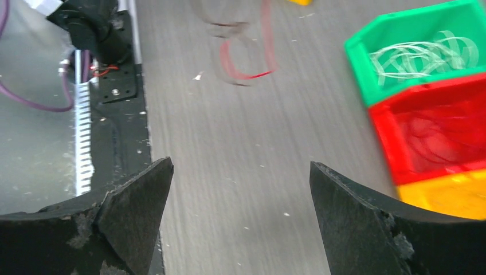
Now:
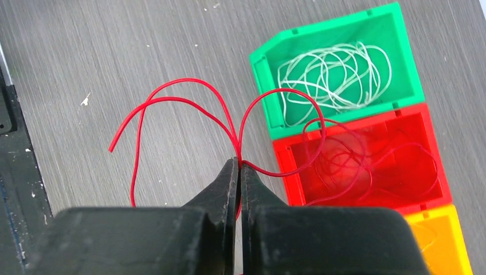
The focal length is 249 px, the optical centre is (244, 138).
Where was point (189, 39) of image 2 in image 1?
[289, 36]
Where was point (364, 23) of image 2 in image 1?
[448, 12]
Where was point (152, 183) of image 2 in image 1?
[250, 146]
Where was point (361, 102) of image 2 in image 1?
hidden
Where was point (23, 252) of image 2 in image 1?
hidden
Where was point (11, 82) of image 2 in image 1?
[139, 61]
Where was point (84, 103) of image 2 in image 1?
[196, 78]
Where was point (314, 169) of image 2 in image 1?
[406, 141]
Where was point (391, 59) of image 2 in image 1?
[475, 41]
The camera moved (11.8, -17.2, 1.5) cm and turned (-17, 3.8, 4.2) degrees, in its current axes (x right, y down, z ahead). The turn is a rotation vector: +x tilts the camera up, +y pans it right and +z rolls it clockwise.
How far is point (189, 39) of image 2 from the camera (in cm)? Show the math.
In image 1: (289, 36)
Lens distortion: small
Corrected for the turn = (289, 36) rotated by (17, -3.8, -4.2) degrees = (267, -67)
Parallax in y = -67 - 39 = -106 px
Pixels from centre = -67 - 138 = -205 px
Depth = (focal length * move down - pixels from centre * move ahead) / parallax = (249 * (-17.2) - (-205) * 1.5) / (-106) = (-4282.8 - (-307.5)) / (-106) = -3975.3 / (-106) = 37.5 cm
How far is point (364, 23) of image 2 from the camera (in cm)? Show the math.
In image 1: (448, 12)
Lens distortion: small
Corrected for the turn = (448, 12) rotated by (17, -3.8, -4.2) degrees = (451, -108)
Parallax in y = -108 - 23 = -131 px
Pixels from centre = -108 - 138 = -246 px
Depth = (focal length * move down - pixels from centre * move ahead) / parallax = (249 * (-17.2) - (-246) * 1.5) / (-131) = (-4282.8 - (-369)) / (-131) = -3913.8 / (-131) = 29.9 cm
